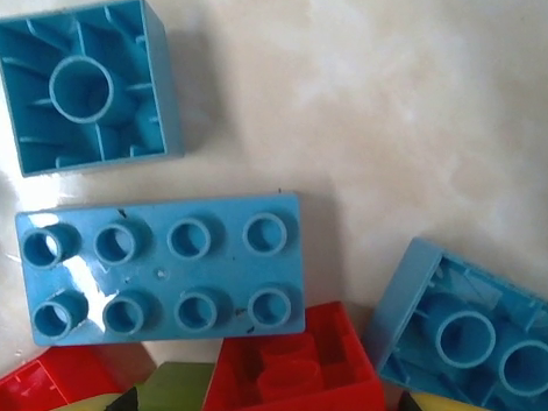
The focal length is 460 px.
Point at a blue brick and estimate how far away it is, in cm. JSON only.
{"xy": [85, 70], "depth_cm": 9.4}
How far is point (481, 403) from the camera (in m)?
0.104
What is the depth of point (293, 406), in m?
0.077
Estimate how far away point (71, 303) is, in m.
0.101
